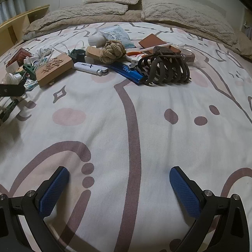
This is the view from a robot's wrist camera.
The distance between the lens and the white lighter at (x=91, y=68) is 18.2 cm.
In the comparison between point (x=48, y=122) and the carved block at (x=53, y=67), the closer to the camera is point (x=48, y=122).
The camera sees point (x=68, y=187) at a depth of 8.9 cm.
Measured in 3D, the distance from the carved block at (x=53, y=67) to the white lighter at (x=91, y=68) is 7.4 cm.
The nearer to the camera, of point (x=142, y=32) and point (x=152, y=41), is point (x=152, y=41).
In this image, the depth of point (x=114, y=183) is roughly 9.4 cm.
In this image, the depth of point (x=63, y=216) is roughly 7.2 cm.
